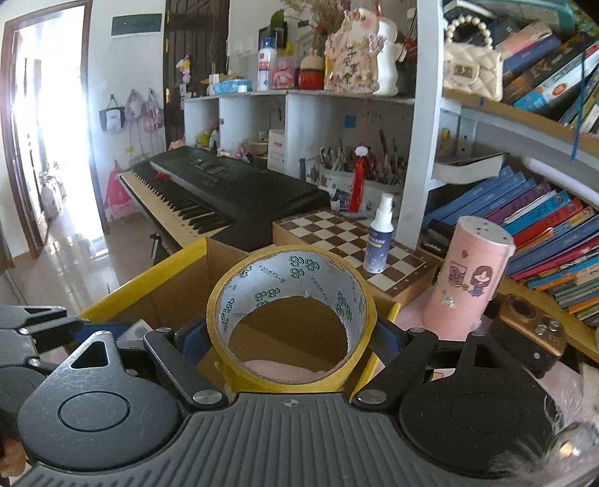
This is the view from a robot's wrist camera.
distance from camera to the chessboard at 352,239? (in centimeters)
48.9 cm.
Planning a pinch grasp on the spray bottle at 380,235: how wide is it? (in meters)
0.034 m.
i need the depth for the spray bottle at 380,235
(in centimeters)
36.9 cm.
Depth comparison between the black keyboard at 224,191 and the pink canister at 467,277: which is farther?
The black keyboard.
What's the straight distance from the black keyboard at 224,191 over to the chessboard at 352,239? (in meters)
0.371 m.
